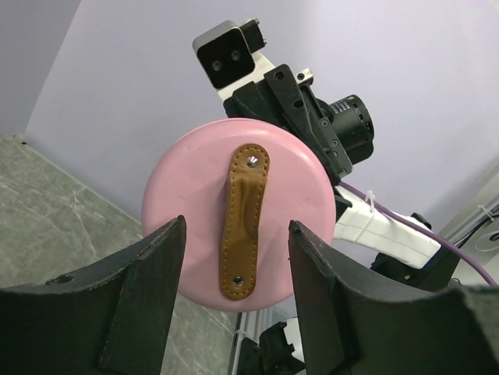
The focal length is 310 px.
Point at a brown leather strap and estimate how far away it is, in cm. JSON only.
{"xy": [242, 258], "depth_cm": 15.8}
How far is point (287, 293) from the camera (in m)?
0.169
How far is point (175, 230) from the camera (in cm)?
12.9
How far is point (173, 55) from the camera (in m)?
0.682
